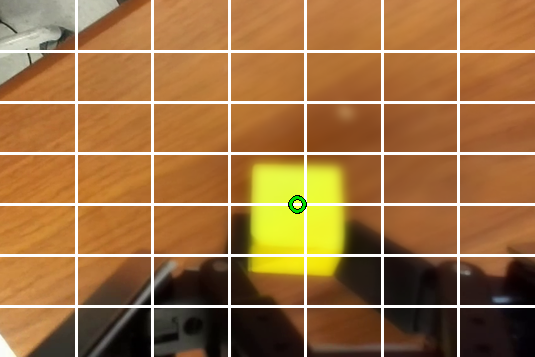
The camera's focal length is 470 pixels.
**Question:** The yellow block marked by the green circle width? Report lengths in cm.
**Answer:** 2.9 centimeters

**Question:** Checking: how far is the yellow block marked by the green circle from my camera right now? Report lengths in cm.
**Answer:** 14.9 centimeters

